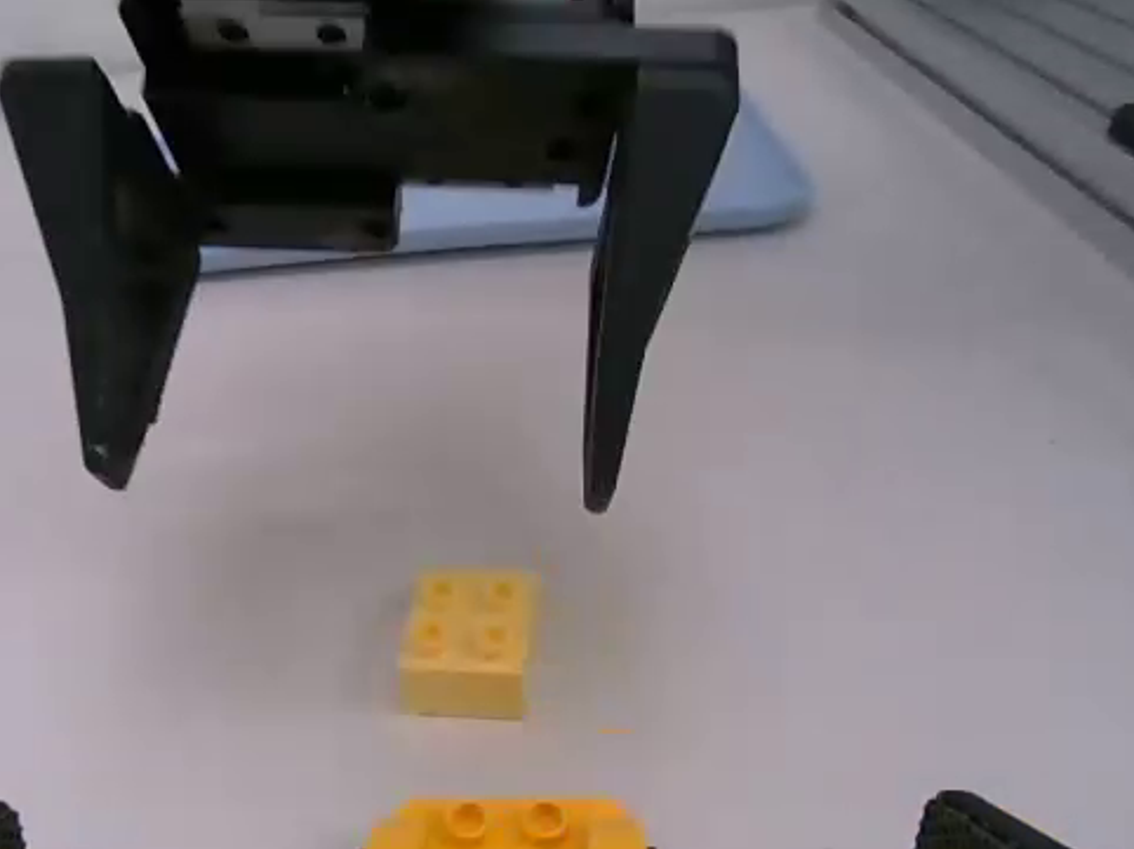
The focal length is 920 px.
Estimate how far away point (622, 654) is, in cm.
25.2
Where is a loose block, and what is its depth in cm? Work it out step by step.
Pixel: (469, 645)
Opposite edges: (461, 715), (470, 569)
Span in pixels = √((470 − 461)² + (715 − 569)²) = 146 px
Actual span ≈ 4.0 cm
Distance from the camera = focal length × actual span / span in pixels = 920 × 4.0 / 146 = 25.2 cm
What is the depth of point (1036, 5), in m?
0.581
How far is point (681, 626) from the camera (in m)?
0.258
